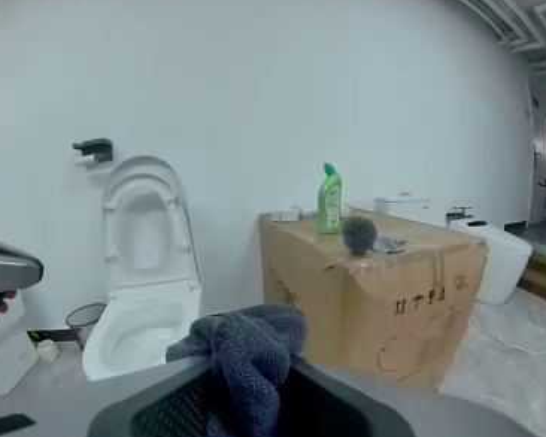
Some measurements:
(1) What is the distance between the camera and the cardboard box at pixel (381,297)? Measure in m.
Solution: 0.461 m.
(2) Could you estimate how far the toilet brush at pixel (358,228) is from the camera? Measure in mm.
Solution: 475 mm.
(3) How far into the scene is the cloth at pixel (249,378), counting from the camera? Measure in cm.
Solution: 8.0 cm.
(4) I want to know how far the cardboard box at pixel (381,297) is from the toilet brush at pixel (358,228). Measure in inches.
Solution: 6.4 in.
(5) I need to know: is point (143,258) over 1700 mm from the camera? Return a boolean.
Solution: False
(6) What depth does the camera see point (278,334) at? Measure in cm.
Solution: 9.9 cm.
